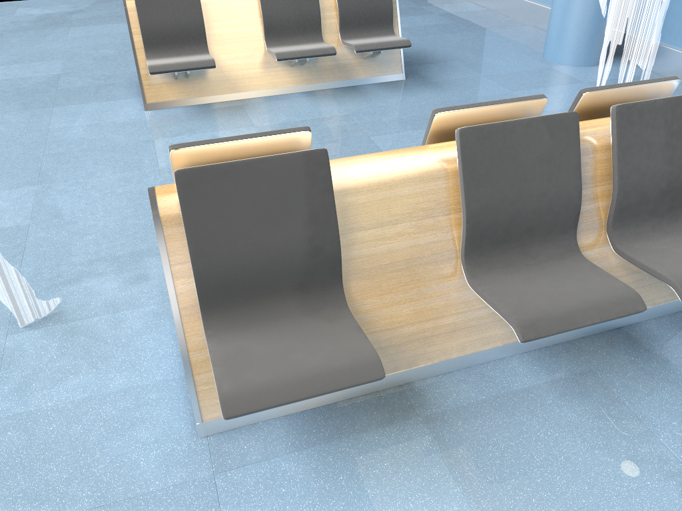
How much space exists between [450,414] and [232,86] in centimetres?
365

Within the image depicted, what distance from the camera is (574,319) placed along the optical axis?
196 centimetres

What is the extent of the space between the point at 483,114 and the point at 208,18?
326 cm

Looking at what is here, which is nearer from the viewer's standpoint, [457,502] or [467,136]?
[457,502]

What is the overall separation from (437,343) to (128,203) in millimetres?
2131

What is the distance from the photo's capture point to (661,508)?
1821 mm

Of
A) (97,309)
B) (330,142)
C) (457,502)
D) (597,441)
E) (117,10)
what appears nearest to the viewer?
(457,502)

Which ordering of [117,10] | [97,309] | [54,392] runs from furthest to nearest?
[117,10] → [97,309] → [54,392]

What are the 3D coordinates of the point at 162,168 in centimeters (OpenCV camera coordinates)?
(-117, -57, 387)

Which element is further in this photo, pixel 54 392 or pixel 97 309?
pixel 97 309

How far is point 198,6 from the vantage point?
183 inches

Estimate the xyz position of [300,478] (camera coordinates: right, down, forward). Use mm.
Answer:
(-131, 726, 1925)

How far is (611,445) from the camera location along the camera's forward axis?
2015 mm

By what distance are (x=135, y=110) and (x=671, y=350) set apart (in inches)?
163

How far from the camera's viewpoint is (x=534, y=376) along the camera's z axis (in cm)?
228

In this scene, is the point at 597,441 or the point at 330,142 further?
the point at 330,142

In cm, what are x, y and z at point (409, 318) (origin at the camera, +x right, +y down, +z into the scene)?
(26, 24, 221)

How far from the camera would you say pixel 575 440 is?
2034mm

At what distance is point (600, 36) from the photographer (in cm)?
545

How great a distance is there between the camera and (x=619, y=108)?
87.1 inches

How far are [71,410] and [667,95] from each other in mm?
2727

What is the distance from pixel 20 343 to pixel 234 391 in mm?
1304

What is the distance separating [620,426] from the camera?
2080mm
